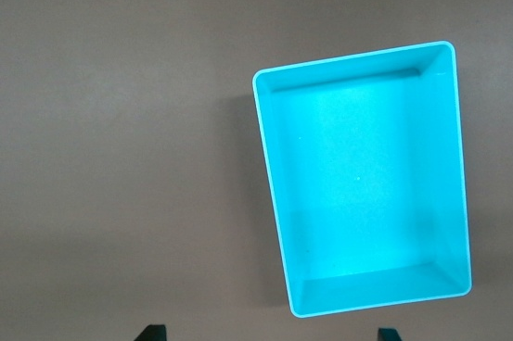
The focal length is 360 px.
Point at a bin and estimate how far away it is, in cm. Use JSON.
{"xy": [366, 178], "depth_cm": 54.5}
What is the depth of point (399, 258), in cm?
56.7
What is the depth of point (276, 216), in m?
0.449
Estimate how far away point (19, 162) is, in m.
0.543
